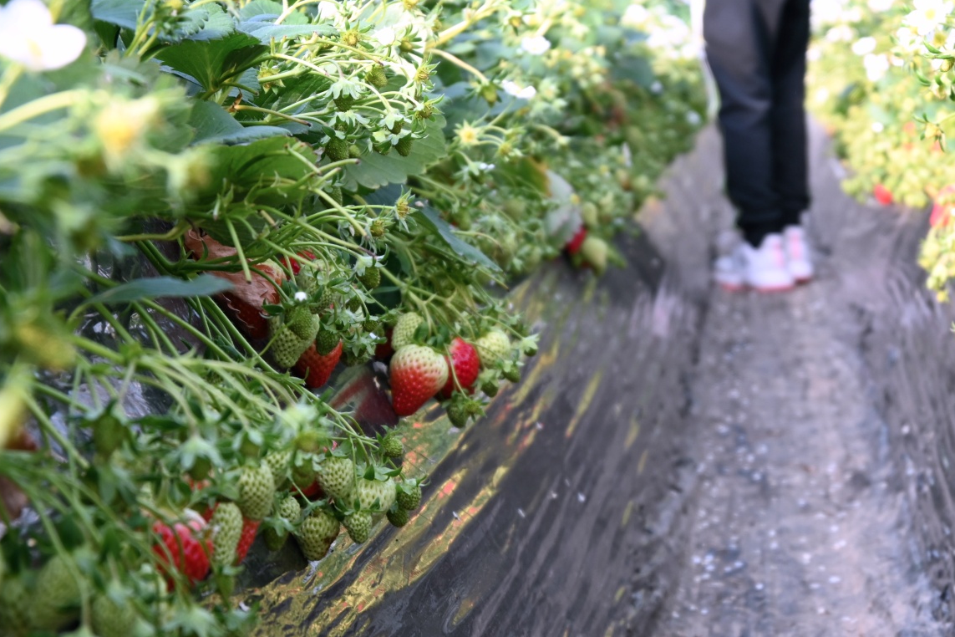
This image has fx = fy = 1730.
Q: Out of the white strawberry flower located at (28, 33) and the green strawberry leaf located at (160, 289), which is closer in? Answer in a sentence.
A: The white strawberry flower is the nearer one.
